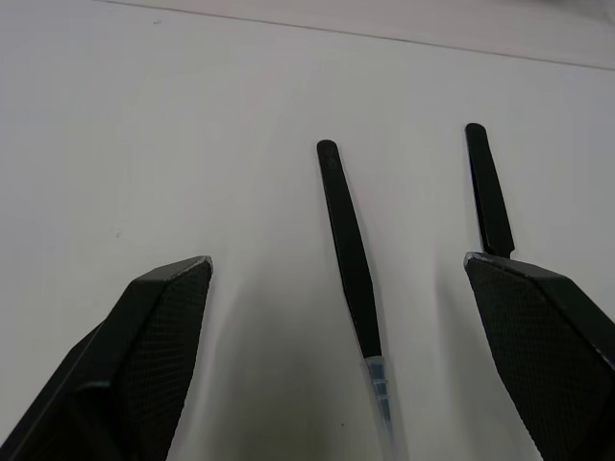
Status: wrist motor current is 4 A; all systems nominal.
Input: What's the 3D distance the spot @ [348, 248] to point [354, 375]? Spell it out.
Output: four centimetres
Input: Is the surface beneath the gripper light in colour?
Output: Yes, the surface is light in colour.
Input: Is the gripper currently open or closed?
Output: The gripper is open.
Input: Is the spot @ [348, 248] nearer to the point the photo was taken from than point [354, 375]?
Output: no
Input: Give the depth of point [290, 269] relative to the camera. Spell it out.
Output: twelve centimetres
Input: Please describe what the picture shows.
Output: The picture shows two slender, dark-handled objects lying on a plain white surface, with two black gripper fingers visible at the lower left and right.
Input: Is distance camera to point [424, 346] smaller than 20 centimetres?
Output: yes
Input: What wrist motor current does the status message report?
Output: 4 A
